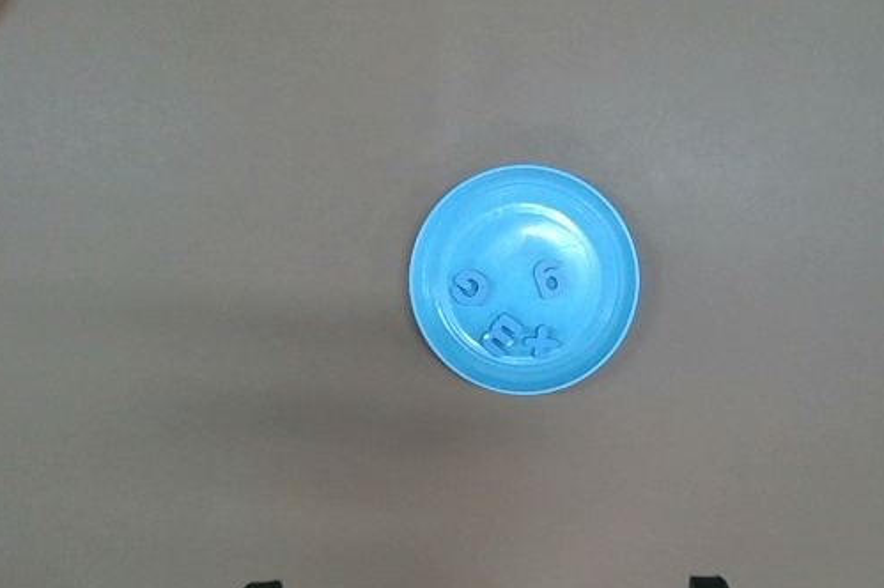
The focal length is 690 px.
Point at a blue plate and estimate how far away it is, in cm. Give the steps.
Position in the image: (525, 259)
Edges: (524, 165), (524, 394)
Size in the image = 394 − 165 = 229 px
Physical size ≈ 19.7 cm
Distance from the camera = focal length × physical size ÷ size in the image = 690 × 19.7 ÷ 229 = 59.4 cm
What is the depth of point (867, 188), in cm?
59.6
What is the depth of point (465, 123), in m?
0.591
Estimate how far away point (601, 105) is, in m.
0.588
